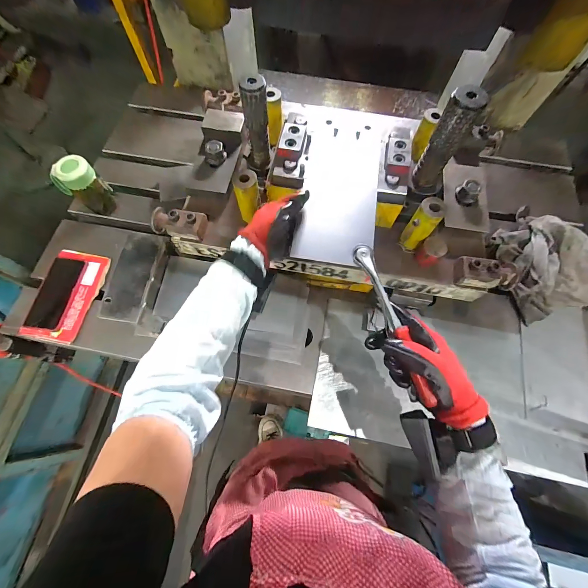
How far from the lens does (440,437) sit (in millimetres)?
314

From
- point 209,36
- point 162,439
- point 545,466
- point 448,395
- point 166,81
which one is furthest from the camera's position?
point 166,81

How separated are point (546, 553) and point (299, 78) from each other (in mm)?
1867

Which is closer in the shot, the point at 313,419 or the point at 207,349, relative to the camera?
the point at 207,349

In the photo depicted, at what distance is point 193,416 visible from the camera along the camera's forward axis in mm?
285

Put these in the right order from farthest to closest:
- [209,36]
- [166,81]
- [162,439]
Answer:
[166,81], [209,36], [162,439]

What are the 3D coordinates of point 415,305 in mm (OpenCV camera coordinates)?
(244, 24, 568)

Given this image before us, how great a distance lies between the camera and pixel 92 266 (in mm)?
637

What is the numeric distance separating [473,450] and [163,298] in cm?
51.8

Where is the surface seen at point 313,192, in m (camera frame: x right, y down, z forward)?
(0.032, -0.164, 0.458)

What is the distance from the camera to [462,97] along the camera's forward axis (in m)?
0.377

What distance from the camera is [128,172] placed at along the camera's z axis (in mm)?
781

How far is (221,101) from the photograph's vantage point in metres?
0.618

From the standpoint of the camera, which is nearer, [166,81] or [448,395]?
[448,395]

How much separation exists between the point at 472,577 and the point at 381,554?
15.7 cm

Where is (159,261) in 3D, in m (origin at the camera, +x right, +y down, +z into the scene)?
(-0.248, -0.059, 0.523)

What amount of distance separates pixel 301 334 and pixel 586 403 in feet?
1.844

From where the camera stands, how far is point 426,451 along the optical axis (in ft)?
1.039

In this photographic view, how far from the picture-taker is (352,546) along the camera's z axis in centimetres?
22.0

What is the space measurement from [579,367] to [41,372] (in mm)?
1541

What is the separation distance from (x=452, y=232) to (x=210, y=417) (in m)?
0.514

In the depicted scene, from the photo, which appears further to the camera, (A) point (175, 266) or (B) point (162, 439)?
(A) point (175, 266)

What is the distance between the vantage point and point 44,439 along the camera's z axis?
1040 mm
